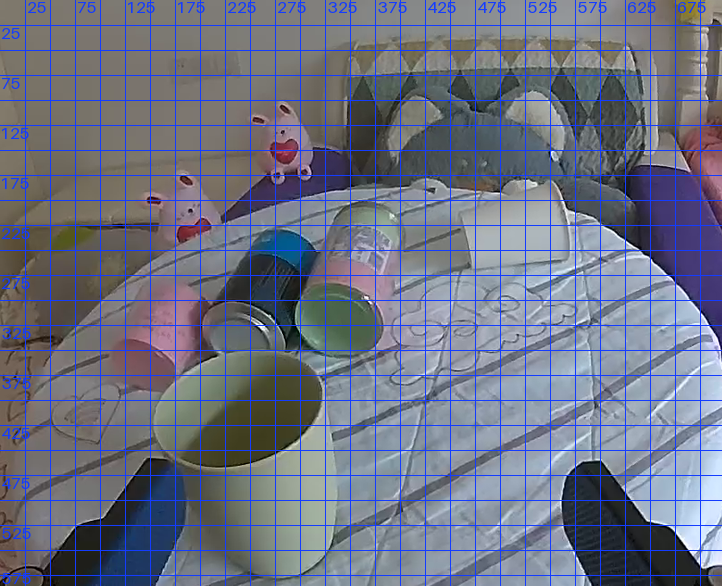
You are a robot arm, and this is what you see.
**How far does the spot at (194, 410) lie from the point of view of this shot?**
257 mm

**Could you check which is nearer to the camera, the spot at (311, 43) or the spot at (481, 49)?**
the spot at (481, 49)

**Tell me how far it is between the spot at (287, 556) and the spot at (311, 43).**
1386 mm

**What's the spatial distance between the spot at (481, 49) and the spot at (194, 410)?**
1137 mm

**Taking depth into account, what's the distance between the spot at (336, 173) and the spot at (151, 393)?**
855 mm

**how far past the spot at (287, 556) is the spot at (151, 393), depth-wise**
153 mm

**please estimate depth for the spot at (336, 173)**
1181 mm

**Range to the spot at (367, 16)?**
1293 mm

